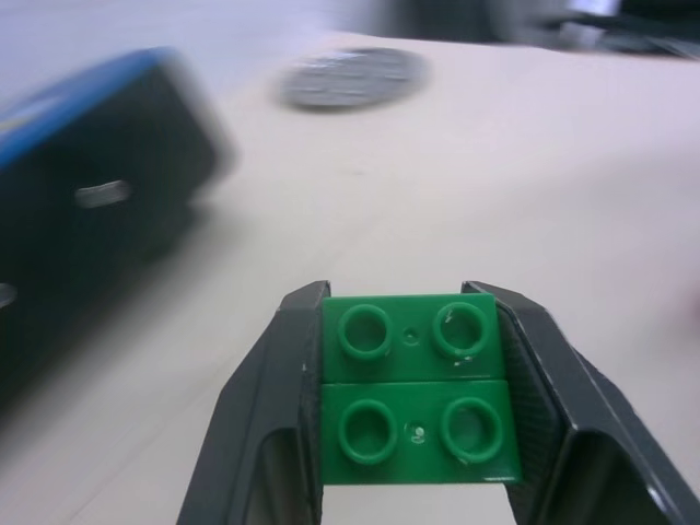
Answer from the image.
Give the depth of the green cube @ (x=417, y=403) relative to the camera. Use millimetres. 73
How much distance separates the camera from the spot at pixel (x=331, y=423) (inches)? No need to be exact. 3
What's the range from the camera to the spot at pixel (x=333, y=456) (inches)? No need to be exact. 3
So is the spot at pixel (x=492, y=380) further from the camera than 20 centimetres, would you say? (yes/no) No
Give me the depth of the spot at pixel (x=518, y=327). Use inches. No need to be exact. 3
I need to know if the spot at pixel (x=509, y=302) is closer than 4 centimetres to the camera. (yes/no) No
